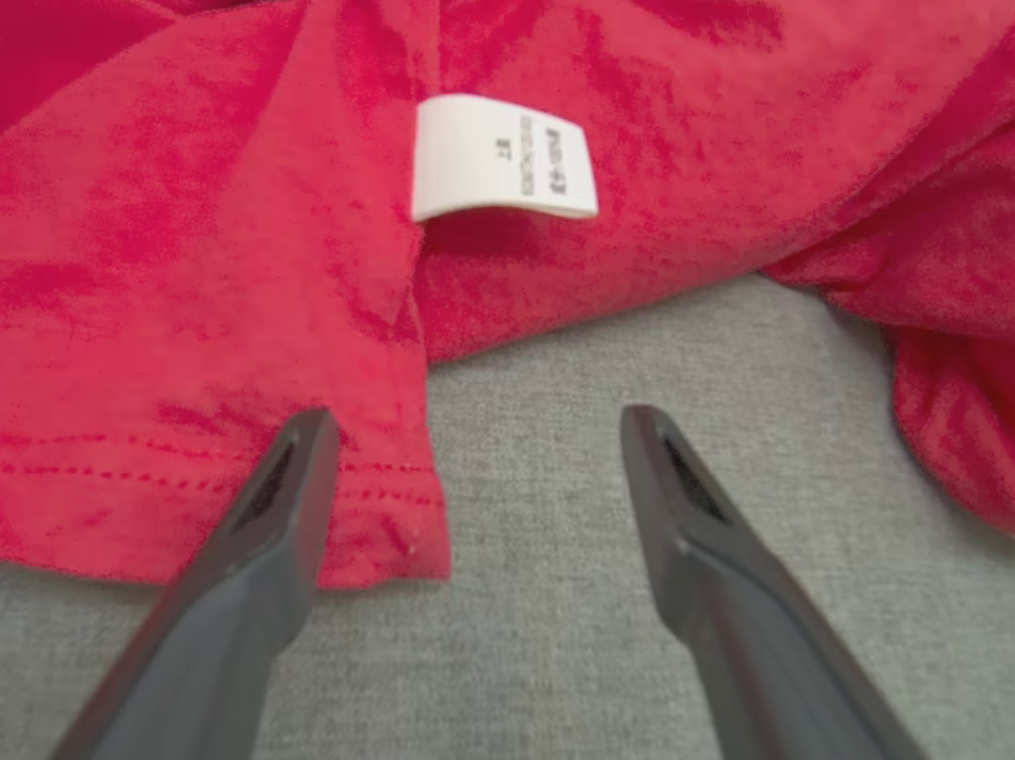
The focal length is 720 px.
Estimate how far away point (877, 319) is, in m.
0.175
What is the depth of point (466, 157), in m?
0.118
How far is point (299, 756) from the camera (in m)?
0.108
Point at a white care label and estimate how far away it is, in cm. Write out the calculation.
Pixel: (501, 153)
Endpoints: (415, 159), (588, 154)
Apparent size = √((588 − 415)² + (159 − 154)²) = 173 px
Physical size ≈ 3.0 cm
Depth = focal length × physical size ÷ apparent size = 720 × 3.0 ÷ 173 = 12.5 cm
